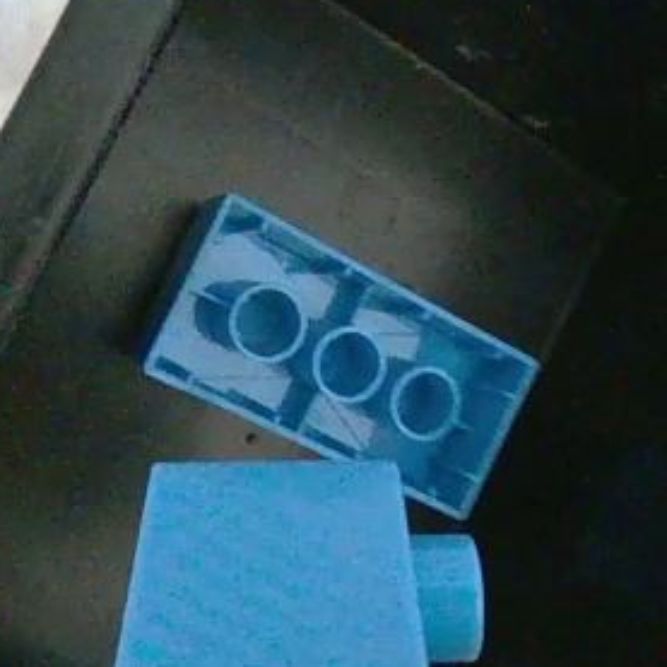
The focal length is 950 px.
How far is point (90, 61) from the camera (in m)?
0.088
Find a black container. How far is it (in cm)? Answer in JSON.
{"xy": [521, 54], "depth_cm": 15.5}
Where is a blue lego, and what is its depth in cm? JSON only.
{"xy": [275, 328], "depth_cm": 16.1}
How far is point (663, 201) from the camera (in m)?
0.180
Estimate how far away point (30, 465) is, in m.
0.168
